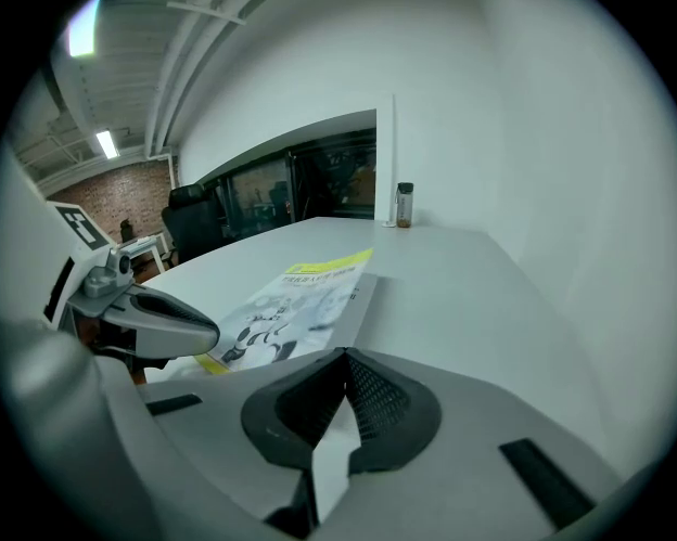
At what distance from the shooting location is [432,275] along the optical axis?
0.303m

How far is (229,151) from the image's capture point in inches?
51.57

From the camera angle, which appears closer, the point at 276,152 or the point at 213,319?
the point at 213,319

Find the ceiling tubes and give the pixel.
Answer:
(107, 141)

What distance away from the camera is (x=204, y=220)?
1237 mm

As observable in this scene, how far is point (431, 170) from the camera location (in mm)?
645

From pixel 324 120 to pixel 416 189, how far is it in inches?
27.08

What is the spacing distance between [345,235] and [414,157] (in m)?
0.546

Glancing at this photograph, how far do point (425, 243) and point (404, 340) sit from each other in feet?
1.332

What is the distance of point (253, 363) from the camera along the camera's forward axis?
15.5 centimetres

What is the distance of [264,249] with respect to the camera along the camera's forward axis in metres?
0.524

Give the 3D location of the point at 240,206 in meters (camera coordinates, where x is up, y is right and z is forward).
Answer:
(0.981, -1.520, 2.232)

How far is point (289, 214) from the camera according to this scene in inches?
69.57

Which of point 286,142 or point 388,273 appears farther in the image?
point 286,142

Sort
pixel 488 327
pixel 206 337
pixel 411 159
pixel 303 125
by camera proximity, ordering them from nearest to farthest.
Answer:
1. pixel 206 337
2. pixel 488 327
3. pixel 411 159
4. pixel 303 125

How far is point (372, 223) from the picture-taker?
0.779m

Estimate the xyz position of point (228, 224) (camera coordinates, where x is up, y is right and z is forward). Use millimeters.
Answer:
(753, -1840, 2405)

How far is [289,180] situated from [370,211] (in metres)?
0.883
